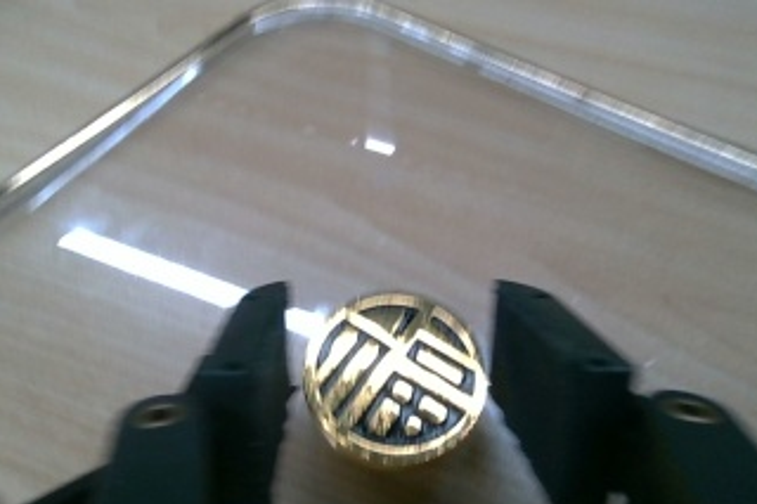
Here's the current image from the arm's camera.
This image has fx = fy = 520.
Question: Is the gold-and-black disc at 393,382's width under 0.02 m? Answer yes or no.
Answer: no

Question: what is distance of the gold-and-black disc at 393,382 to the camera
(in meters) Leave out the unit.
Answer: 0.090

